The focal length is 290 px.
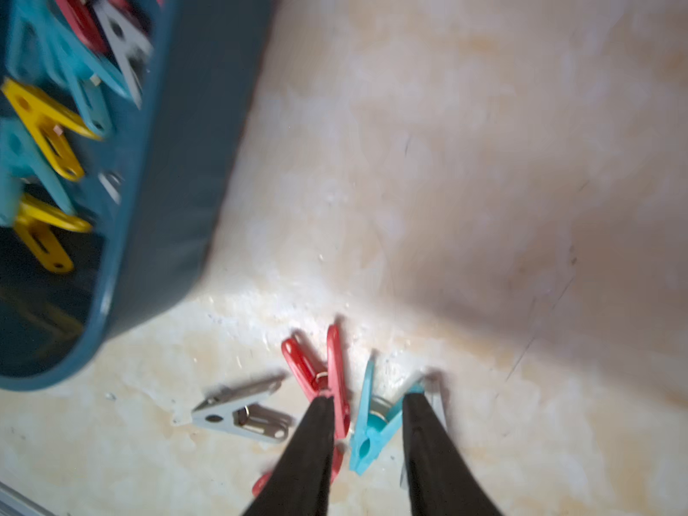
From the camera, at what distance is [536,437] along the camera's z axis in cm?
14.1

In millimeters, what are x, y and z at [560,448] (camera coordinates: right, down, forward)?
(110, 90, 139)

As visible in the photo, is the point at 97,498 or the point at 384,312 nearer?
the point at 384,312

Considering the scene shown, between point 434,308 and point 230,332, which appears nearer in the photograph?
point 434,308

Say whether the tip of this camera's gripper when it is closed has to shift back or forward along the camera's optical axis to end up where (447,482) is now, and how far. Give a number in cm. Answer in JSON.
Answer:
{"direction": "back", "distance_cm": 3.4}

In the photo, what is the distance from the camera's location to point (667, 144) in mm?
116

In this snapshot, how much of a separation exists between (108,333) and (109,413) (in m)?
0.132

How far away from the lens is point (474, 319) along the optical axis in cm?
14.2

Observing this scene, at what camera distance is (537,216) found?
0.429ft

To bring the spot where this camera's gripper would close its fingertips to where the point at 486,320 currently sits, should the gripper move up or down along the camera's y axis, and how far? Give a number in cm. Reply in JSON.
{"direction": "up", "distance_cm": 2.1}

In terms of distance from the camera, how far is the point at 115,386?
0.655 feet

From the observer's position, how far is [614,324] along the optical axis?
0.420 feet

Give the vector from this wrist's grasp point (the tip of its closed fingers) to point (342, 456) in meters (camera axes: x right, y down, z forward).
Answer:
(-0.011, 0.057, 0.074)

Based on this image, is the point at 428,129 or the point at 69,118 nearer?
the point at 428,129

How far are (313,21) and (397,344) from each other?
159 millimetres

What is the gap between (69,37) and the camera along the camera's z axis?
0.162 metres

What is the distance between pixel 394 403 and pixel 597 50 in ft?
0.603

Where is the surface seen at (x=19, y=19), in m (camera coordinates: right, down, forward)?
(-0.176, -0.121, 0.168)

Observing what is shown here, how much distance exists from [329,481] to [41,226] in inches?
8.48

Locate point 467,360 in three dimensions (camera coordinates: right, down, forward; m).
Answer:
(0.064, 0.049, 0.145)

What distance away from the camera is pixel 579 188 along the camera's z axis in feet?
0.412

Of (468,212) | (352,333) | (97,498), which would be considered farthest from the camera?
(97,498)

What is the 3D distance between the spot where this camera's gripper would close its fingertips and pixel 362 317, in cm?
6.5

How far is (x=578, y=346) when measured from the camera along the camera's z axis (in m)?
0.133

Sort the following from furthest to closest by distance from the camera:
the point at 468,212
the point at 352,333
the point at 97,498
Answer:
the point at 97,498
the point at 352,333
the point at 468,212

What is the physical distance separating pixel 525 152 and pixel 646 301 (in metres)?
0.085

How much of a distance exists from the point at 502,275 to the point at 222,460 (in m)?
0.195
